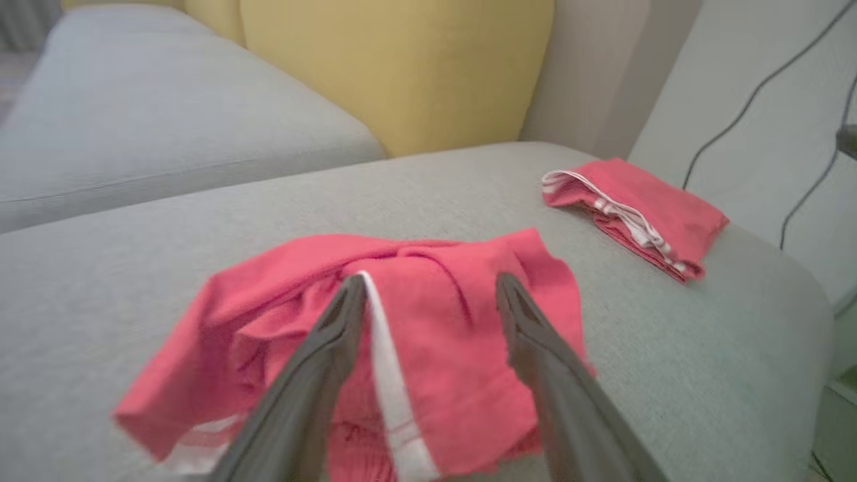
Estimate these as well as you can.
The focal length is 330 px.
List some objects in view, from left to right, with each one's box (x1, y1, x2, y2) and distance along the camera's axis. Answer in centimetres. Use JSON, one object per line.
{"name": "gray cushion", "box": [0, 143, 832, 482], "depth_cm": 23.3}
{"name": "gray cushion", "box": [0, 5, 384, 232], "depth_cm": 49.1}
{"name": "yellow cushion", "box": [241, 0, 554, 157], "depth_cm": 55.8}
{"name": "red cloth", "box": [542, 159, 729, 283], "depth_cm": 33.0}

